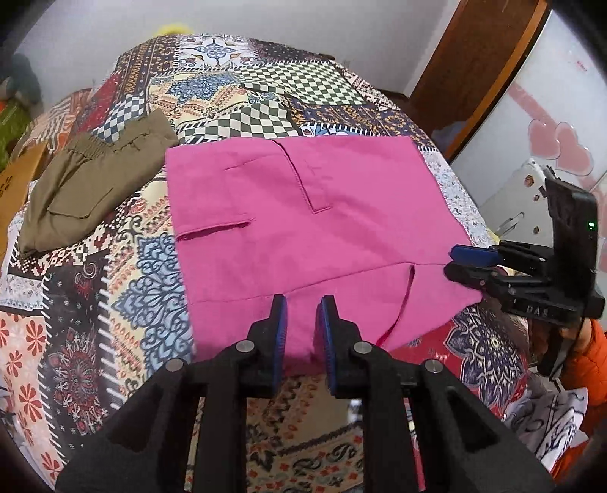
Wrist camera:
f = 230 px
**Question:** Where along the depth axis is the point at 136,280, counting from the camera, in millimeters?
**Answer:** 133

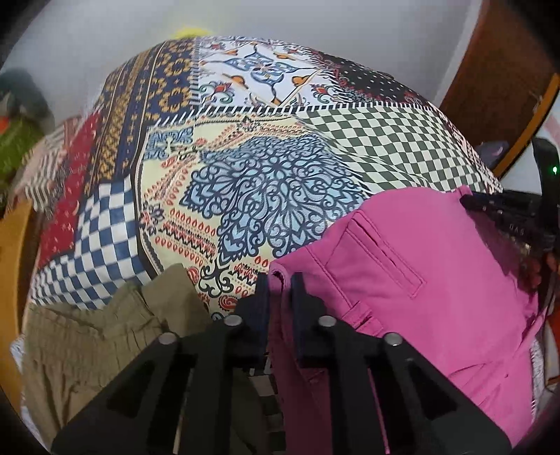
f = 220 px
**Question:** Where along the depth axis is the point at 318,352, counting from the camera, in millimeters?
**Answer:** 65

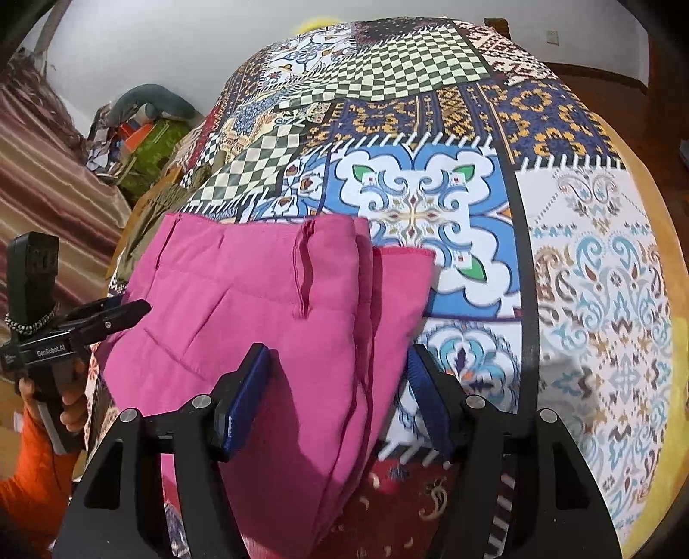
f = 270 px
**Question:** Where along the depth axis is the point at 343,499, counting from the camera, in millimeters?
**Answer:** 84

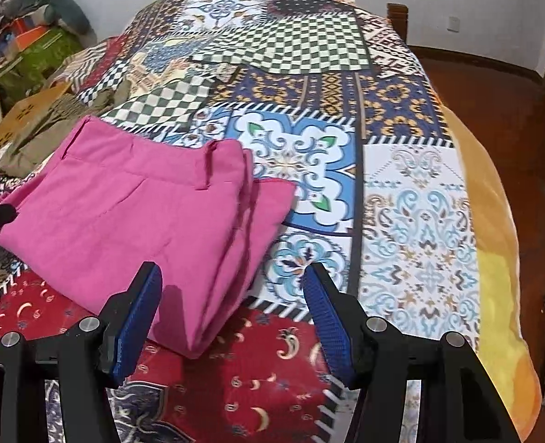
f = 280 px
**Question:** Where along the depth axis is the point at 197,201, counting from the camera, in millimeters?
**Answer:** 186

